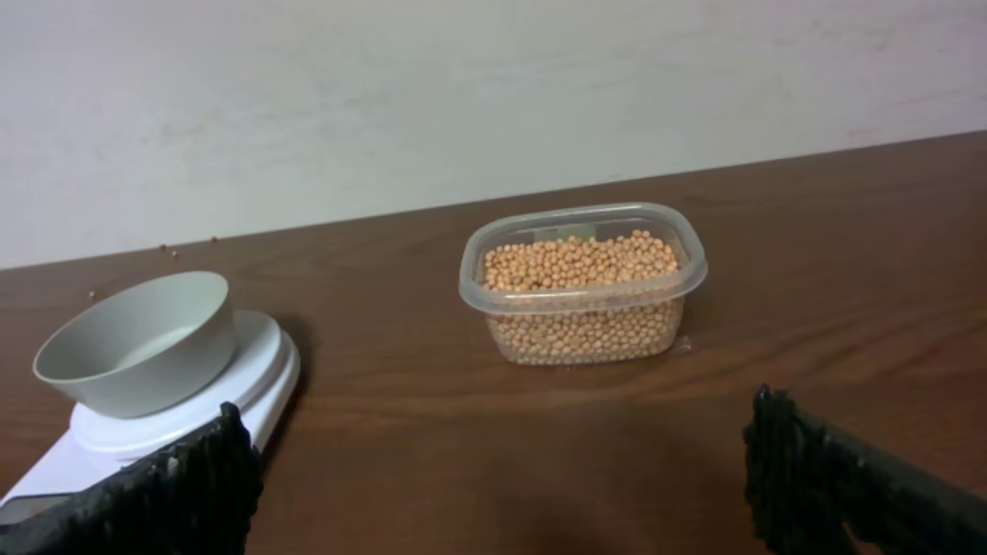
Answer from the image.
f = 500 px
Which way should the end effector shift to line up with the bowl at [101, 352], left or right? Left
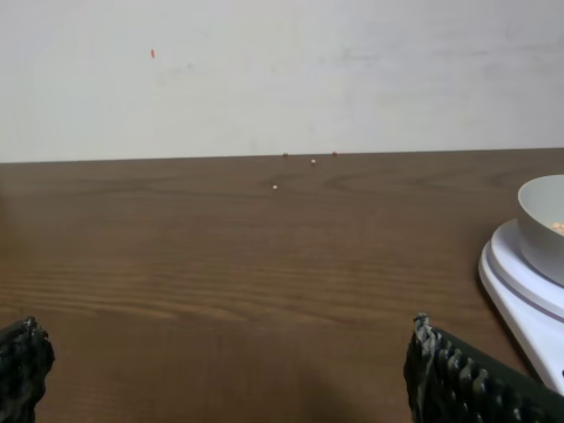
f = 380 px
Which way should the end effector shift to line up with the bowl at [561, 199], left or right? Right
